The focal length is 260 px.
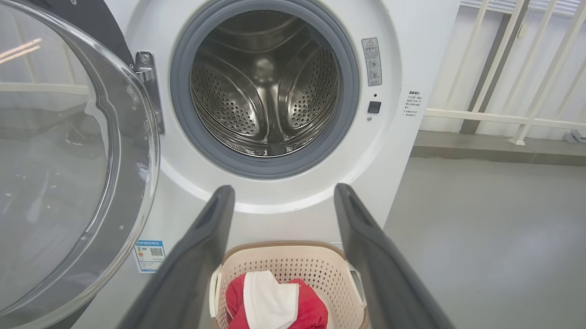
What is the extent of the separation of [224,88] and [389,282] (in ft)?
2.758

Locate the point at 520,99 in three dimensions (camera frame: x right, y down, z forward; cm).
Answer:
(144.4, -41.5, 164.5)

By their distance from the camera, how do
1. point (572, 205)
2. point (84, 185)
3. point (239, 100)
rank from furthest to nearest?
point (572, 205) > point (239, 100) > point (84, 185)

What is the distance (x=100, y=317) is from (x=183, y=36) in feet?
2.072

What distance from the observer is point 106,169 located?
35.3 centimetres

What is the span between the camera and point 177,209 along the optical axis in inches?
21.79

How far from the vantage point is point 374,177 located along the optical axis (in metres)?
0.572

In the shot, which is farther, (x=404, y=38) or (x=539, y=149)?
(x=539, y=149)

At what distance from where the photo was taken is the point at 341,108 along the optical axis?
20.08 inches

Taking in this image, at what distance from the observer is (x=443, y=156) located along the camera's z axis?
5.151 ft

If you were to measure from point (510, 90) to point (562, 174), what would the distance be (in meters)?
0.578

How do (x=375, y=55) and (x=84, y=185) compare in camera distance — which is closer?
(x=84, y=185)

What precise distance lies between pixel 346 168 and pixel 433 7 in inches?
12.86

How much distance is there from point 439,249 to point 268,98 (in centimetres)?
76.4

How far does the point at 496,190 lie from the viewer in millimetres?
1272

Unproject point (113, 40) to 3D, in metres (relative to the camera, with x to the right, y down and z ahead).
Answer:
(-0.243, -0.169, 0.338)

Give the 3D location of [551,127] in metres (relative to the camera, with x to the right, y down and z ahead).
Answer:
(1.745, -0.252, 1.732)

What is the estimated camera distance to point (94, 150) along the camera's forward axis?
0.324 meters

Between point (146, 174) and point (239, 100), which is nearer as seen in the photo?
point (146, 174)

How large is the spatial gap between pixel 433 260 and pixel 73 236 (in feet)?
2.999

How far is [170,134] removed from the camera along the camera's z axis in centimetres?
49.4

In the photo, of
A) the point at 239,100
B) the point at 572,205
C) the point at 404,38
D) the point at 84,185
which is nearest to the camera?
the point at 84,185

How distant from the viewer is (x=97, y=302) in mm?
580
